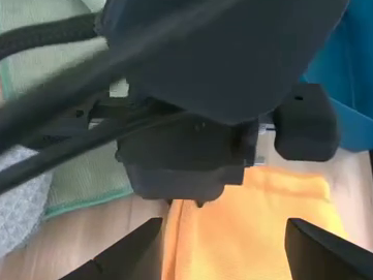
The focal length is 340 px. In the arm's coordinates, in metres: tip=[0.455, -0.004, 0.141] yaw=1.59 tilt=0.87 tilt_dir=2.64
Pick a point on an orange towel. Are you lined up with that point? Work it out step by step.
Orange towel: at (244, 254)
Where the gripper would land, going straight down: (98, 265)
Error right in the picture ≈ 0.122 m
Error up in the picture ≈ 0.015 m
Picture right, in the arm's axes = (cos(yaw), sin(yaw)) = (cos(1.59), sin(1.59)) = (-0.019, 1.000)
Picture up, in the arm's axes = (-sin(yaw), cos(yaw)) = (-1.000, -0.019)
Move = error right · picture right + error up · picture up = 0.122 · (-0.019, 1.000) + 0.015 · (-1.000, -0.019) = (-0.017, 0.122) m
Goal = tip + move = (0.455, -0.004) + (-0.017, 0.122) = (0.438, 0.118) m
Distance to move = √((-0.017)² + 0.122²) = 0.123 m
Lined up (within 0.02 m)? 0.123 ≥ 0.02, so no
